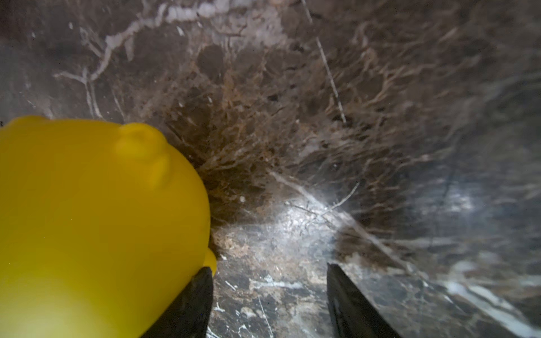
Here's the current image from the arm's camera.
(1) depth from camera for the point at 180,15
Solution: Roughly 3.6 in.
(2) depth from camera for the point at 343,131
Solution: Roughly 3.1 in.
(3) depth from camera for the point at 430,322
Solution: Roughly 3.7 in.
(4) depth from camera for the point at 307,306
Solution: Roughly 4.9 in.
